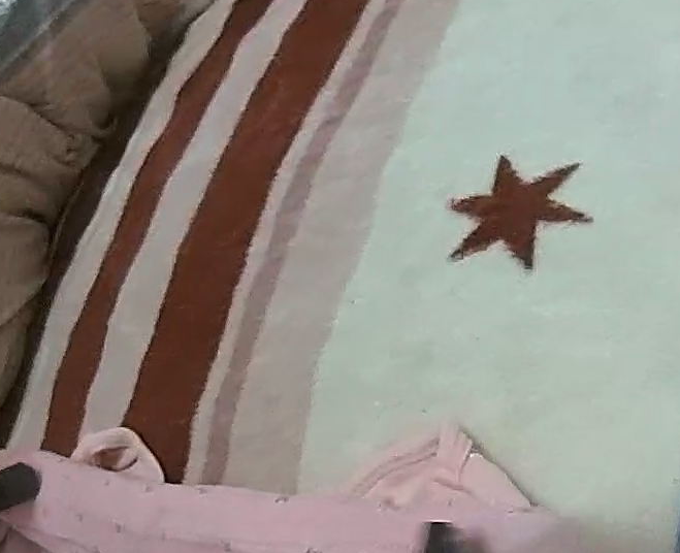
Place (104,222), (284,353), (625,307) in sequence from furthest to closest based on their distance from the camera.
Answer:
1. (104,222)
2. (284,353)
3. (625,307)

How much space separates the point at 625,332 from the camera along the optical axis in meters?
0.17

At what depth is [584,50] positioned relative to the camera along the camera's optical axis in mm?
237

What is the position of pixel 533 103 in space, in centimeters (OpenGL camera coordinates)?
(7.4, 7.1, -23.9)

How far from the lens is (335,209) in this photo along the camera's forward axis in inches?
11.28

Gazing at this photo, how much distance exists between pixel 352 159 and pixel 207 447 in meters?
0.15

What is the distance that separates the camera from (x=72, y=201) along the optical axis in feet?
1.96

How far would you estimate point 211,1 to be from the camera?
61.0cm

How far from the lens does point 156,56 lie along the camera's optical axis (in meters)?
0.63

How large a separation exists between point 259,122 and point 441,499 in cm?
27.1

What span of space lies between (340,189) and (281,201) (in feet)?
0.14

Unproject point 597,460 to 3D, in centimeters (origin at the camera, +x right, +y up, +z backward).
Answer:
(6.9, -4.9, -15.6)

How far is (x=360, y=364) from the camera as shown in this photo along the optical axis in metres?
0.23

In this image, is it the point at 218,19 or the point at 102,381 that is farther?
the point at 218,19

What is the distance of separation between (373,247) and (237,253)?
0.10m

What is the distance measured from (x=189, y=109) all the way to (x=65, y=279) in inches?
6.92

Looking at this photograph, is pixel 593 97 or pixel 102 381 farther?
pixel 102 381

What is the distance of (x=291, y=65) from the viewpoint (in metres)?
0.40

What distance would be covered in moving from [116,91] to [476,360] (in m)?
0.52

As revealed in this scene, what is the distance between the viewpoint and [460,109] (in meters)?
0.27

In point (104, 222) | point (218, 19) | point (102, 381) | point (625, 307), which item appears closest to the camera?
point (625, 307)

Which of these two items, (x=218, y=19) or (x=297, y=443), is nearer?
(x=297, y=443)

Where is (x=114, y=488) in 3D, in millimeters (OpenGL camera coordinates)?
(-102, -86, -254)
